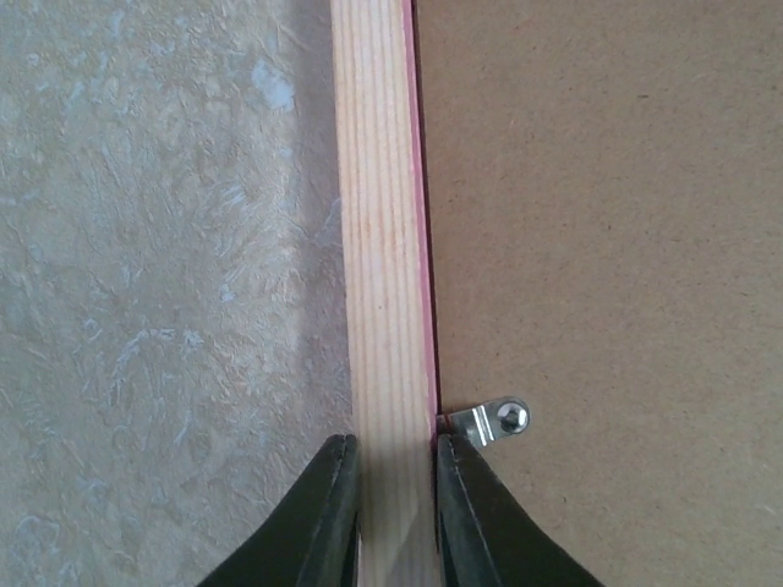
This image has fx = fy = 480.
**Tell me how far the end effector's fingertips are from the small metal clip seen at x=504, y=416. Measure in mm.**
25 mm

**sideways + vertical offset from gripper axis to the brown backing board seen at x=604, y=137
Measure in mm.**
right: 44 mm; up: 58 mm

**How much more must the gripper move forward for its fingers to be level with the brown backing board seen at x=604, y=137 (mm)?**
36 mm

